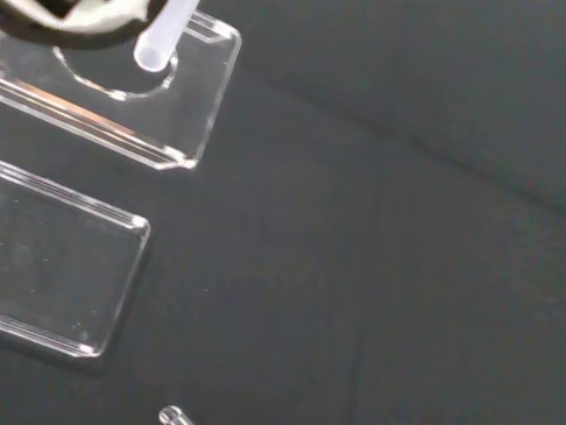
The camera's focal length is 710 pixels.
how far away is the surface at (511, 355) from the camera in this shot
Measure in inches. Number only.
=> 20.7
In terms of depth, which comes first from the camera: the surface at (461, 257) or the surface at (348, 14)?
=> surface at (461, 257)
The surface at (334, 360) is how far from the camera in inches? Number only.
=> 18.2
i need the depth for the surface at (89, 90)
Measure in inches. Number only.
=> 10.2
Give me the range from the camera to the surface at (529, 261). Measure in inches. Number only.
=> 22.9
